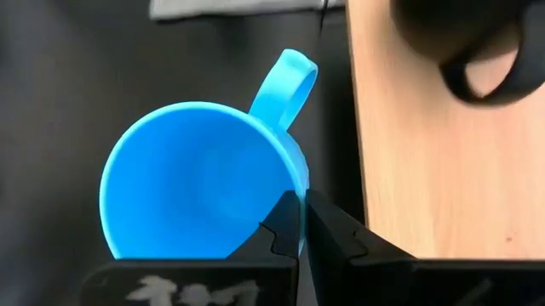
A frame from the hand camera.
- dist the handle seen at <285, 83> to the spot at <458, 87>: 14cm
- the handle seen at <285, 83> depth from viewpoint: 11cm
- closest to lens, the spot at <458, 87> or the spot at <404, 73>: the spot at <458, 87>
- farther one between the spot at <83, 181> and the spot at <424, 179>: the spot at <83, 181>
- estimated depth of the spot at <163, 32>: 40cm
- dist the spot at <83, 181> to the spot at <424, 179>: 43cm
